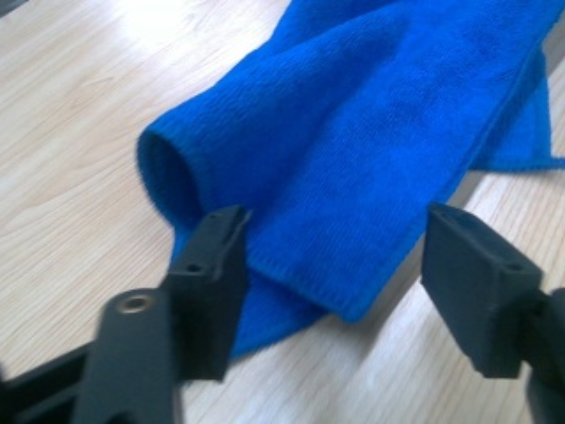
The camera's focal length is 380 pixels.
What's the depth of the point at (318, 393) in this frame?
12.3 centimeters.
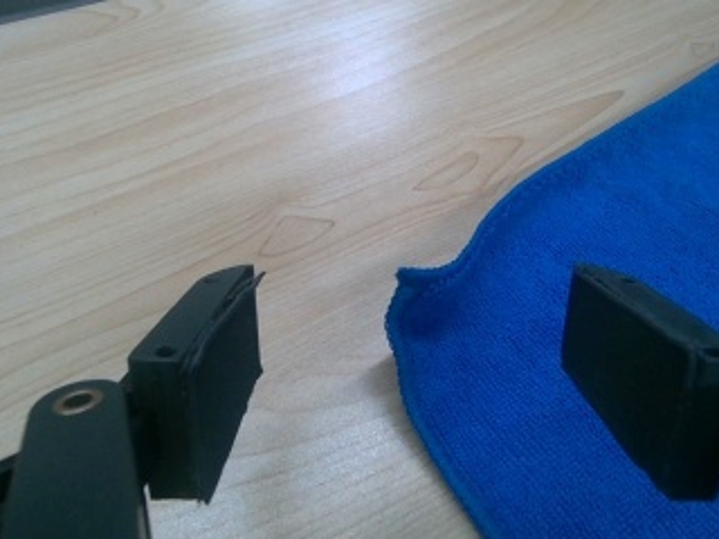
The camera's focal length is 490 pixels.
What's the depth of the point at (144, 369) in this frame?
6.7 centimeters.
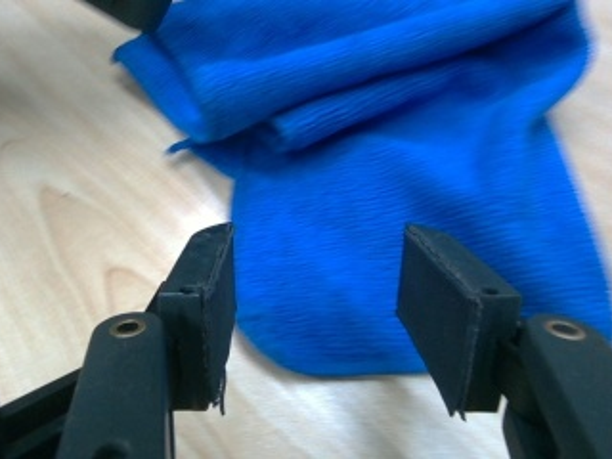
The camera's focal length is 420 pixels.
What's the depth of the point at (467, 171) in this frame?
14.8 centimeters.
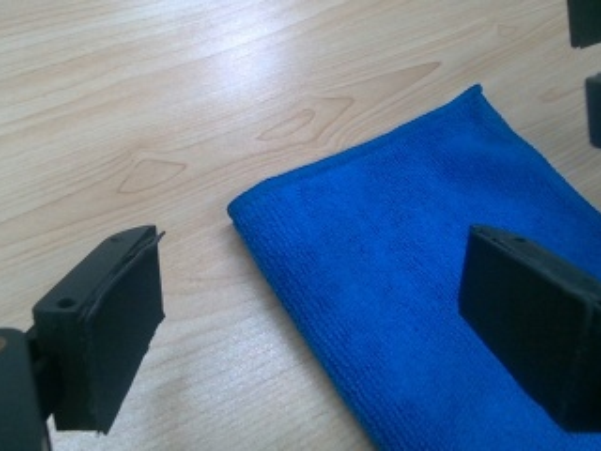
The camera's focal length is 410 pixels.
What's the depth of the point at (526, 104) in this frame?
24.9 centimeters.
